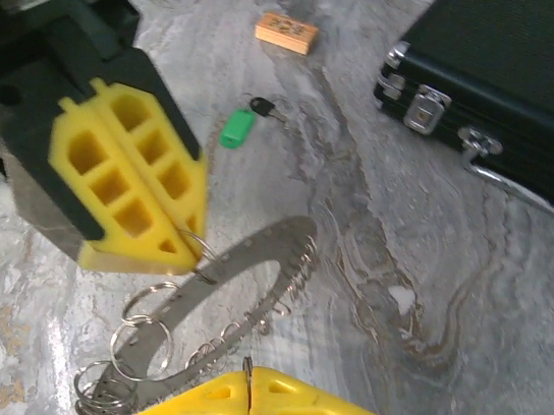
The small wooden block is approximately 3.3 cm in width.
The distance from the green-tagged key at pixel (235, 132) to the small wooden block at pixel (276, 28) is 13.9 cm.
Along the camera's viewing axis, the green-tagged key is 36.1 cm out.
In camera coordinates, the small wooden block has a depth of 41.2 cm.
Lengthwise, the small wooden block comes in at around 6.2 cm.
